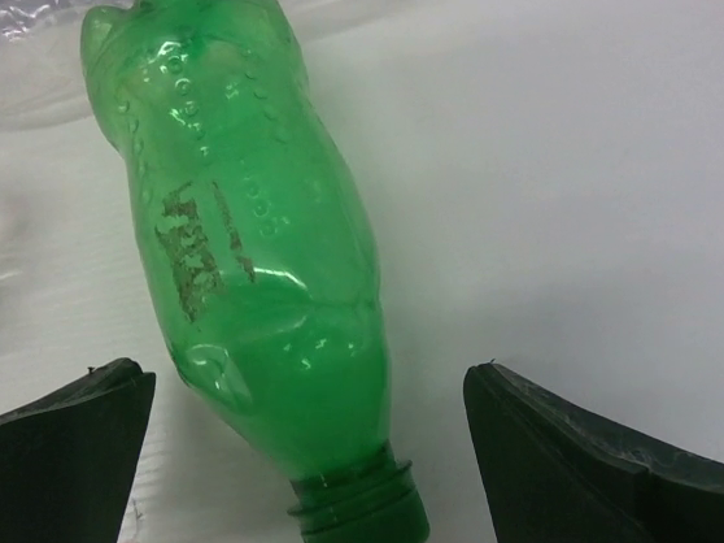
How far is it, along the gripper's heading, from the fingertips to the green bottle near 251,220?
1.5 cm

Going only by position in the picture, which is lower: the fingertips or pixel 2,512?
pixel 2,512

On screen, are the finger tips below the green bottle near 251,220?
yes

